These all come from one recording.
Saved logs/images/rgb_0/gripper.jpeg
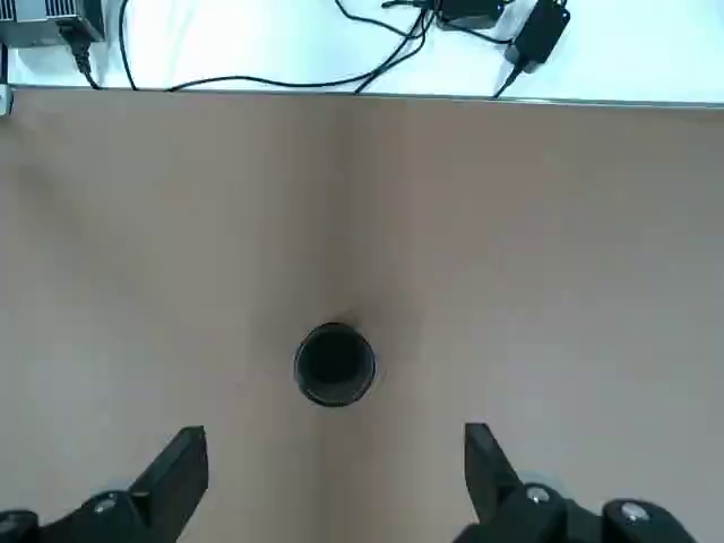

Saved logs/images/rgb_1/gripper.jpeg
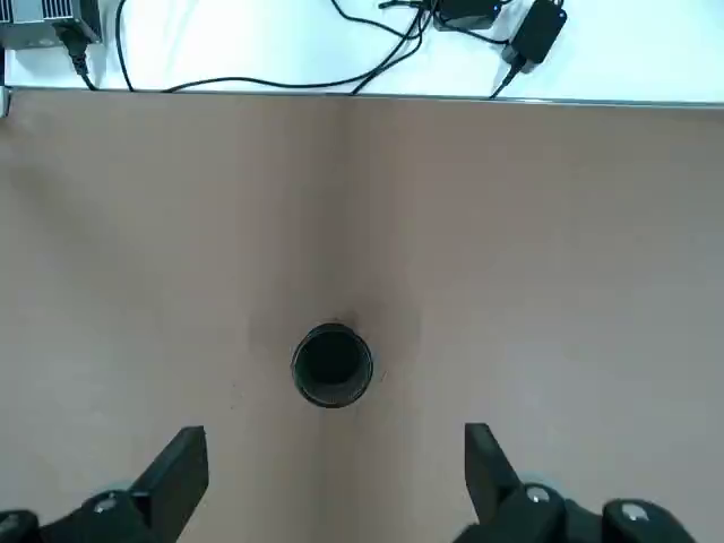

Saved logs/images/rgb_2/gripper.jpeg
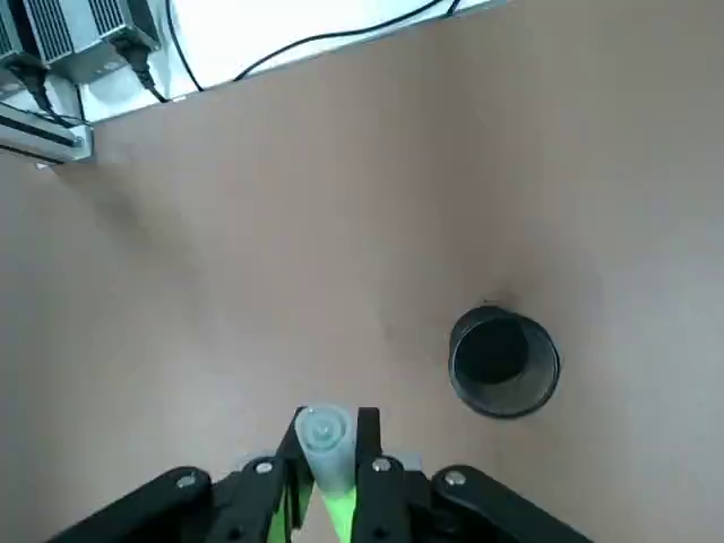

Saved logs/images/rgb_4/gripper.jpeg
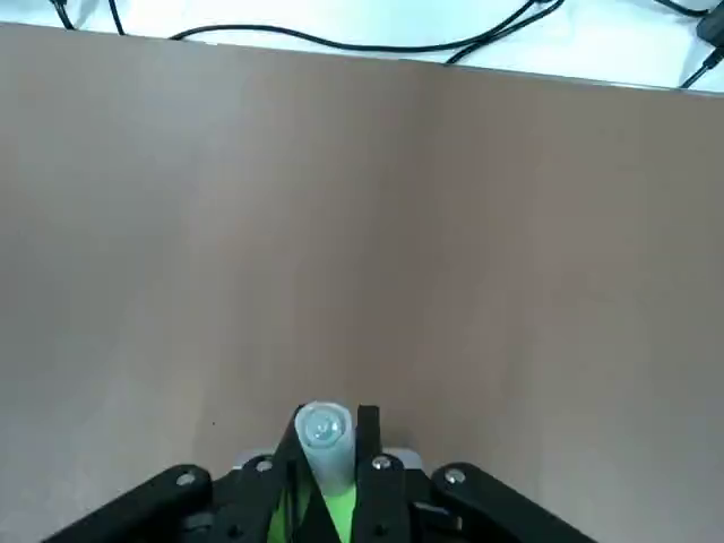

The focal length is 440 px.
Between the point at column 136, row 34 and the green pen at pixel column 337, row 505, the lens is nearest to the green pen at pixel column 337, row 505.
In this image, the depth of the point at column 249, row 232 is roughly 13.1 inches.
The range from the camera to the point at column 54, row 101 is 14.8 inches.
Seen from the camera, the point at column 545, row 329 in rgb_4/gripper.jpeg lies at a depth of 11.9 inches.
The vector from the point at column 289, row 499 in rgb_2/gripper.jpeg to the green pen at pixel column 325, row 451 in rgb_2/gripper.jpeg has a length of 0.6 inches.
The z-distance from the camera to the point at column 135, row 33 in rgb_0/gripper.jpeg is 23.0 inches.
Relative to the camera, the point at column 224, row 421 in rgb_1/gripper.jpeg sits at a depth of 22.3 inches.
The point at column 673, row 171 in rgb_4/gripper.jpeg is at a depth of 13.1 inches.
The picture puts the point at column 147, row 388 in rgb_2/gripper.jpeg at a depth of 21.0 inches.
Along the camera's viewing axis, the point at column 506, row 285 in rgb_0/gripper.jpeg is 23.4 inches out.
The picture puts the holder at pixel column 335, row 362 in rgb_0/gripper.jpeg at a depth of 21.9 inches.
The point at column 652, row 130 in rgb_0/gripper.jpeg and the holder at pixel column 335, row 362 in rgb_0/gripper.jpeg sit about 21.6 inches from each other.
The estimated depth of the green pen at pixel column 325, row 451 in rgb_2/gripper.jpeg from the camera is 4.6 inches.
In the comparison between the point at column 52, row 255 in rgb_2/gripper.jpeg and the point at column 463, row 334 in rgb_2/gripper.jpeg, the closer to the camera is the point at column 463, row 334 in rgb_2/gripper.jpeg.
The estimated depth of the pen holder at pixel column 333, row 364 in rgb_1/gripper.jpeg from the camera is 21.8 inches.
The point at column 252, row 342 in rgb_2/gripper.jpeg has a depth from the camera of 19.9 inches.
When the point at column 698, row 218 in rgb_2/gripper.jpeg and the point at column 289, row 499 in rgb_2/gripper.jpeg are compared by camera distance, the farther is the point at column 698, row 218 in rgb_2/gripper.jpeg.
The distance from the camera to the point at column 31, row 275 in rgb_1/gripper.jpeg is 22.1 inches.
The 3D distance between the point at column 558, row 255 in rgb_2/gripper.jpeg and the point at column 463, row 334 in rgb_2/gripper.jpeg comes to 6.1 inches.
